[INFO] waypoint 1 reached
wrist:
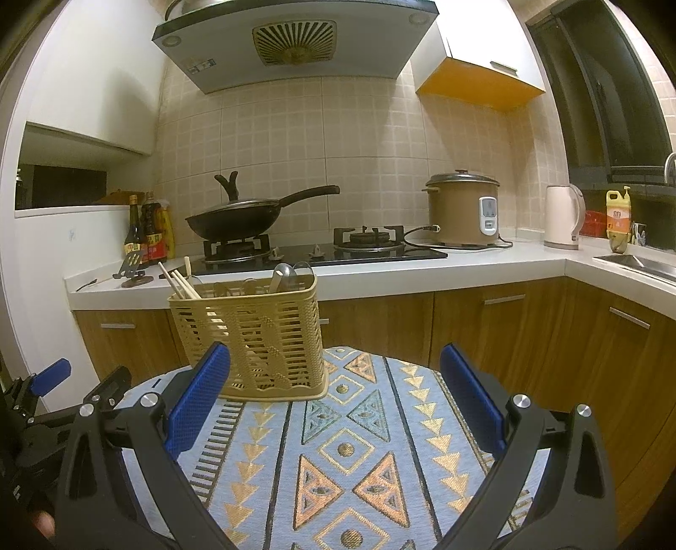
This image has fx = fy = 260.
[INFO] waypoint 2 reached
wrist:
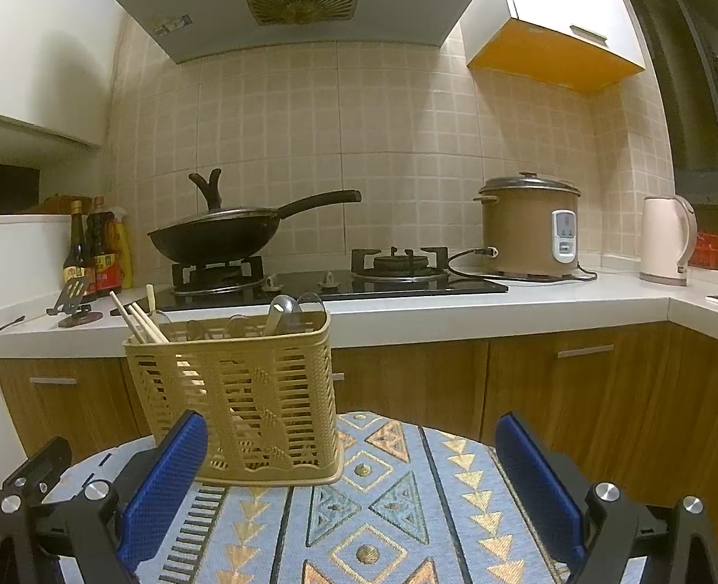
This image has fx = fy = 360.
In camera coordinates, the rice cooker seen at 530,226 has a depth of 0.74m.
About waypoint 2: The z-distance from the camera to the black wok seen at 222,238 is 0.66m.
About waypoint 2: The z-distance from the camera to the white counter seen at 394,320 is 0.48m.
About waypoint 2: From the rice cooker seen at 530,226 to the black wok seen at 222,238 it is 0.67m.
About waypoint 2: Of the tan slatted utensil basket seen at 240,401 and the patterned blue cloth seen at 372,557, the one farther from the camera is the tan slatted utensil basket.
